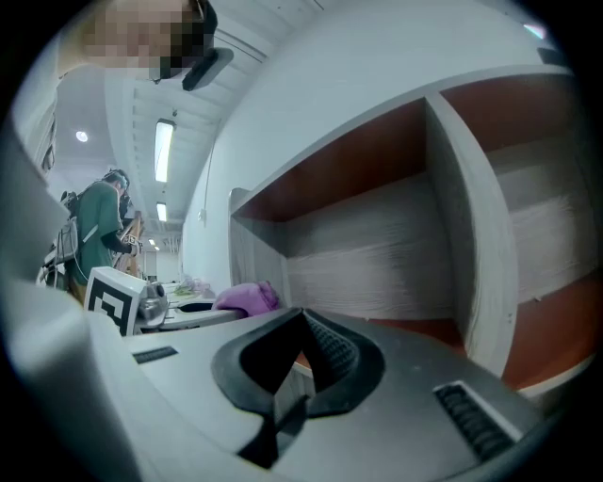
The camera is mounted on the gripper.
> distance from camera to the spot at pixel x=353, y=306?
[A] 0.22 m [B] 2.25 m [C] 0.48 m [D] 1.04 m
A
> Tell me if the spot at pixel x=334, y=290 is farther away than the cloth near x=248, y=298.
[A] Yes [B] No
A
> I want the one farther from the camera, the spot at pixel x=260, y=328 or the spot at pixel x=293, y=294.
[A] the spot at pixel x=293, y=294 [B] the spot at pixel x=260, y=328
A
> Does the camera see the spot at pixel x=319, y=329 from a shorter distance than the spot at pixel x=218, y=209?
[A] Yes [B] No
A
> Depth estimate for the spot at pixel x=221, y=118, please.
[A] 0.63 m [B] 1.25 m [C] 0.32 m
B
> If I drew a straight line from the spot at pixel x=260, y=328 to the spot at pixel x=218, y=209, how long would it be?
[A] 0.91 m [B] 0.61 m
A
